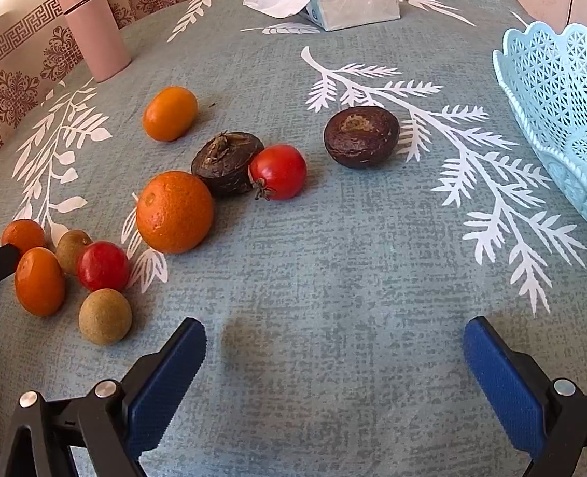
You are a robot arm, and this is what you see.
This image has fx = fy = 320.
point (x=374, y=267) depth (from camera)	13 cm
depth reading for point (x=121, y=53)	36 cm
the tomato at pixel (x=278, y=171) vs the tissue box at pixel (x=352, y=4) farther	the tissue box
distance from camera to the dark fruit at pixel (x=362, y=136)	15 cm
nearer the camera, point (x=100, y=267) or point (x=129, y=9)	point (x=100, y=267)
viewer distance to point (x=490, y=86)	19 cm
